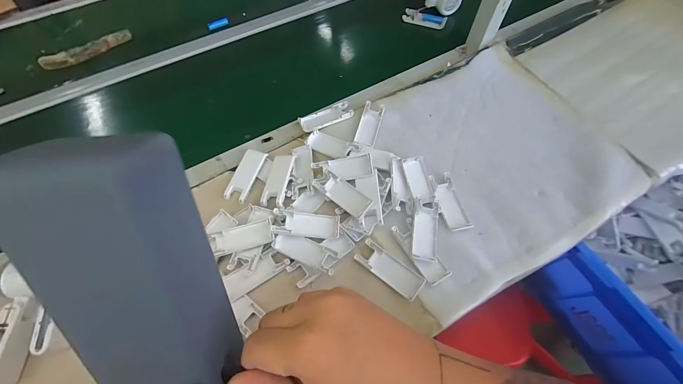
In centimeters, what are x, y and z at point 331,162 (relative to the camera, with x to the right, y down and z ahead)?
(-1.7, -5.1, 51.2)

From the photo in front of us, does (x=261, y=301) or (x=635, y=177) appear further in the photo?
(x=635, y=177)

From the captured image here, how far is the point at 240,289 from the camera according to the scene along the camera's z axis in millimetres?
439

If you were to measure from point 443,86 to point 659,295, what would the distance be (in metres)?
0.658

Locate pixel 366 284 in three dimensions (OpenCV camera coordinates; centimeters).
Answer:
(3.8, 13.9, 44.7)

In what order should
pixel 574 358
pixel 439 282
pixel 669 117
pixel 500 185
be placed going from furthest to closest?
1. pixel 574 358
2. pixel 669 117
3. pixel 500 185
4. pixel 439 282

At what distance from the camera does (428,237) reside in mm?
462

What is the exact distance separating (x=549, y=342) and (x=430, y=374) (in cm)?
101.7

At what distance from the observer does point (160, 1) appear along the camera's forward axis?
81.5 cm

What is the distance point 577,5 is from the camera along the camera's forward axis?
2.341 ft

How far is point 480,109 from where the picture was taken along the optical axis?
1.957 ft

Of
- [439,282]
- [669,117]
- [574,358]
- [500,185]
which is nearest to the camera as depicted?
[439,282]

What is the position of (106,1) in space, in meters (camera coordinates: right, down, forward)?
(-0.629, -0.511, 0.797)

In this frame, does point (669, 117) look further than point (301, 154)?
Yes

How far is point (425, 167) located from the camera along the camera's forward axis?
527 millimetres

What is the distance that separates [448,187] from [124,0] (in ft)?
3.175

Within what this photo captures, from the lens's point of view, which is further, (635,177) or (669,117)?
(669,117)

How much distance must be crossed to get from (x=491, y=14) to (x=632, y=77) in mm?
325

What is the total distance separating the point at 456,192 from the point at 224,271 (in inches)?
15.64

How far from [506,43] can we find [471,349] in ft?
2.174

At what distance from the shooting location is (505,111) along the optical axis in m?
0.583

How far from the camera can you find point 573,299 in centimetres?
58.9

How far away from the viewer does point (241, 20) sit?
75.8cm
